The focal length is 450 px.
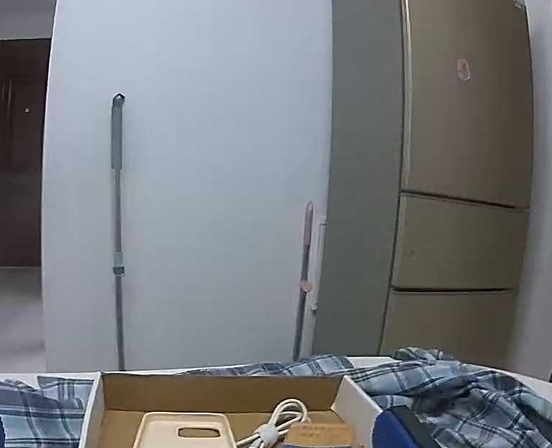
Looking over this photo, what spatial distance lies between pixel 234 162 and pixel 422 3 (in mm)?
782

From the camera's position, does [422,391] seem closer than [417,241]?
Yes

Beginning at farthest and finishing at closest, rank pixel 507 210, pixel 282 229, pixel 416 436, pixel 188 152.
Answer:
pixel 282 229 → pixel 188 152 → pixel 507 210 → pixel 416 436

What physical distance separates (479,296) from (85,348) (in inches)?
50.23

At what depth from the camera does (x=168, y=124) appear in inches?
53.92

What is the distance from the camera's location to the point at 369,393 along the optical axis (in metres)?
0.446

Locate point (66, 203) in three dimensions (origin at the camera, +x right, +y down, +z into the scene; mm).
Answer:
(-648, -77, 1285)

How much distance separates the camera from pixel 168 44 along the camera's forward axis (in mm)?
1342

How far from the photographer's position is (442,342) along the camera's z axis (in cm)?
120.4

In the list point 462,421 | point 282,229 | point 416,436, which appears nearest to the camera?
point 416,436

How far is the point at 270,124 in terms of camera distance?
58.21 inches

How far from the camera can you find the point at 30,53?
3.395m

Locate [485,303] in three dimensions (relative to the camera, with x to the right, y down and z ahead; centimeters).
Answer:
(65.1, 21.7, 124.0)

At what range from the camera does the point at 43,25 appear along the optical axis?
3405mm

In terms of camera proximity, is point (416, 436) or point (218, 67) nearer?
point (416, 436)

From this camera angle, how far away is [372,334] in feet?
3.984

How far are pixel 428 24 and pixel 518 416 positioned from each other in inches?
40.38

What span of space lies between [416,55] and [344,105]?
1.310 feet

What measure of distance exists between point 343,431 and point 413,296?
892 mm

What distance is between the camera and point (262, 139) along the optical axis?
147.4 cm

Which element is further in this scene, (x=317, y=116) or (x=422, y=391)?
(x=317, y=116)

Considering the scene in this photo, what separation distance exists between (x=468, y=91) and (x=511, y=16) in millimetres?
371

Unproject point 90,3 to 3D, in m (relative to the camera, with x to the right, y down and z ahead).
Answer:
(-0.564, -0.748, 1.240)
